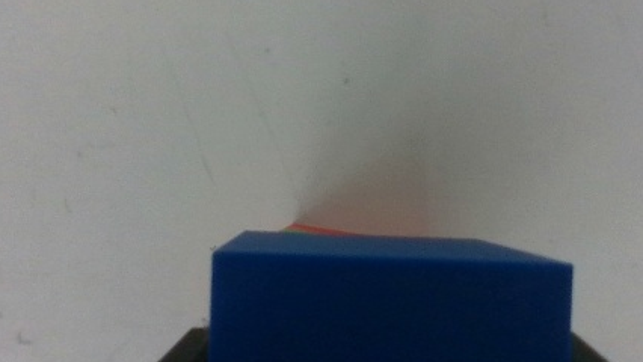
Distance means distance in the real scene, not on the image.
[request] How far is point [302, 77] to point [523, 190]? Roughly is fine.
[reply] about 4 inches
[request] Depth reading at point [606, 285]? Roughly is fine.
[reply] about 10 inches
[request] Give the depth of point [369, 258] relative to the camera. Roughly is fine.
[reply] about 4 inches
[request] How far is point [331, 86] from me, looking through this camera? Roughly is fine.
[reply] about 10 inches
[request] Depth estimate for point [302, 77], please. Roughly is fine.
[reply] about 10 inches
